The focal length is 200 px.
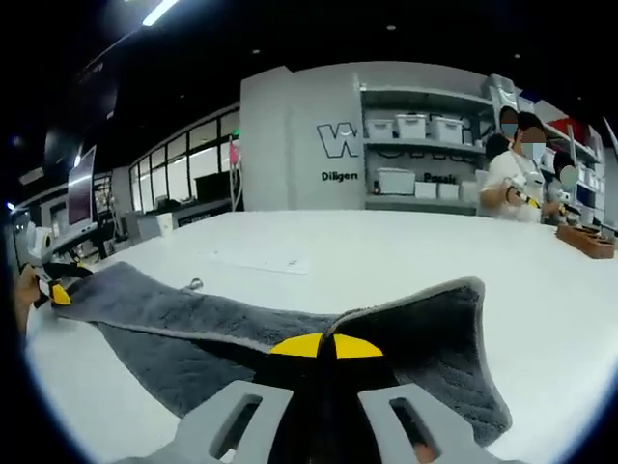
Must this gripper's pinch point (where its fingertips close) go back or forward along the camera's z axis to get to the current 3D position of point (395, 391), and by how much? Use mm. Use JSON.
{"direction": "back", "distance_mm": 73}

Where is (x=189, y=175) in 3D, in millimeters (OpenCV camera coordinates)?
(-2854, -1447, 3684)

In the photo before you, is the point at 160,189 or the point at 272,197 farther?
the point at 160,189

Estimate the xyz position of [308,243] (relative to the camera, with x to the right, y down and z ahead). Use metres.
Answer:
(-0.025, 0.005, 0.482)

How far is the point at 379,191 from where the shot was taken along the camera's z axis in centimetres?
206.2

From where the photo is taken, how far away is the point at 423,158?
83.22 inches

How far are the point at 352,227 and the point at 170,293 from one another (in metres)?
0.503

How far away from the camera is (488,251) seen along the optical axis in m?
0.353

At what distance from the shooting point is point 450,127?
4.650 ft

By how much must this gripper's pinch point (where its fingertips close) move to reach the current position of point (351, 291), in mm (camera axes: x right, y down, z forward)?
(32, 13, 142)

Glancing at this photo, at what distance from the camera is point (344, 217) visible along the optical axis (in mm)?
748

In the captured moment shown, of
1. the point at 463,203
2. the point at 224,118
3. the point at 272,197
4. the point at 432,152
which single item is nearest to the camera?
the point at 463,203

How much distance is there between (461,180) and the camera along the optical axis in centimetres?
203.5

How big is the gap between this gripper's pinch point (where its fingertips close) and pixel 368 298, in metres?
0.135

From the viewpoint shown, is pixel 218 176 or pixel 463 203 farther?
pixel 218 176

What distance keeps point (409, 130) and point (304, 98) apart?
1539 mm

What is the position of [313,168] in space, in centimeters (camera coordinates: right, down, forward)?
(-7.4, -93.7, 253.4)

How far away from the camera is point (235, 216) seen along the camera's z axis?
976 mm

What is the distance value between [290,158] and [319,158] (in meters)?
0.383

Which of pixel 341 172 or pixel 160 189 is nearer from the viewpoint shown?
pixel 341 172

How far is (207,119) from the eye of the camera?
10.299ft

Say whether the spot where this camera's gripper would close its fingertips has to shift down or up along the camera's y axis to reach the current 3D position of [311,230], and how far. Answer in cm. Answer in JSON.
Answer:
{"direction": "up", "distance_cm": 8.6}

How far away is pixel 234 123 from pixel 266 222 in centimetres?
348.4

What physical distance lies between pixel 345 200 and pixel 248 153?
1478mm

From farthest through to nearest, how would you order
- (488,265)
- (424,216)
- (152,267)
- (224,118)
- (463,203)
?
1. (224,118)
2. (463,203)
3. (424,216)
4. (152,267)
5. (488,265)

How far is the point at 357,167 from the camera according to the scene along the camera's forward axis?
2389 millimetres

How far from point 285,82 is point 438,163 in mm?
2288
